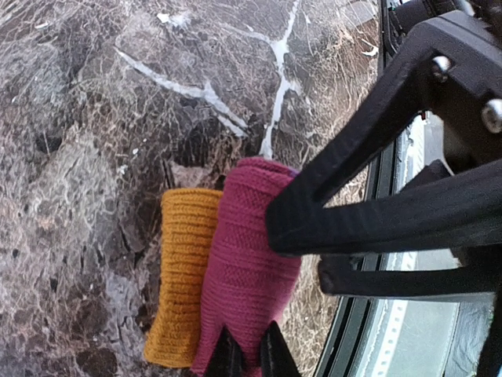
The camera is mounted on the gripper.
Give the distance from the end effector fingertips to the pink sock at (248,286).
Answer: Looks like 2.6cm.
